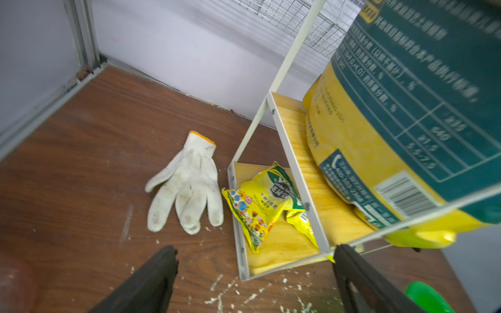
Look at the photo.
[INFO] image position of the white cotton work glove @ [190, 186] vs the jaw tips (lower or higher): higher
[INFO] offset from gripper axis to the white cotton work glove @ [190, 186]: left 11.3cm / down 10.6cm
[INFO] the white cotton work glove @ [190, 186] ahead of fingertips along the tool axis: 20.0cm
